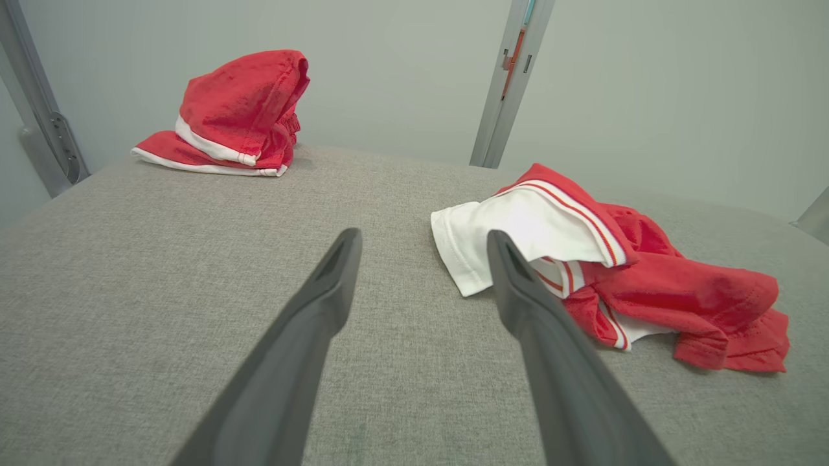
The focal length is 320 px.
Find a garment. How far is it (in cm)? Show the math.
Pixel: (231, 138)
Edges: (216, 173), (223, 65)
Size in the image = √((223 - 216)² + (173 - 65)²) = 108 px
Physical size ≈ 11.0 cm
Depth = focal length · physical size / size in the image = 320 · 11.0 / 108 = 32.6 cm
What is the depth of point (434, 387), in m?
0.18
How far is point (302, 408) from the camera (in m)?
0.06
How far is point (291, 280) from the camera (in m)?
0.23
